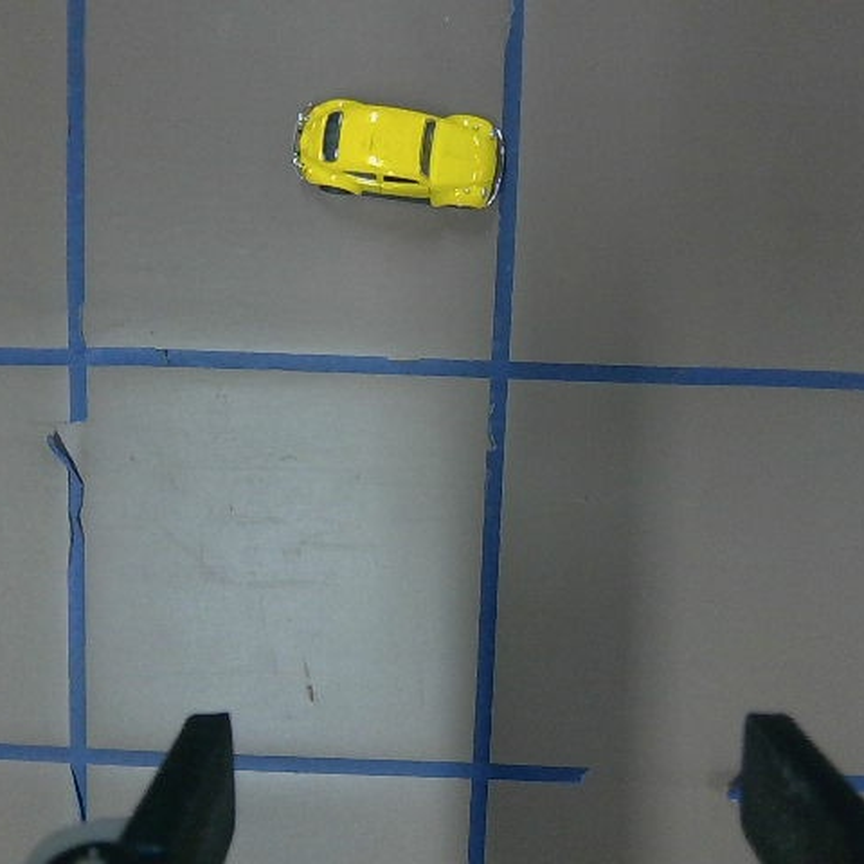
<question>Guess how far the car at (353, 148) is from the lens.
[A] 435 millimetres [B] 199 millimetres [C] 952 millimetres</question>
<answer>[A]</answer>
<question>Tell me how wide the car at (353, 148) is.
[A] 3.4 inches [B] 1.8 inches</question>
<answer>[B]</answer>
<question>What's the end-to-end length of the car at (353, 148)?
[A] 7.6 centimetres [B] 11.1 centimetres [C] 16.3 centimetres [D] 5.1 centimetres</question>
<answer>[B]</answer>
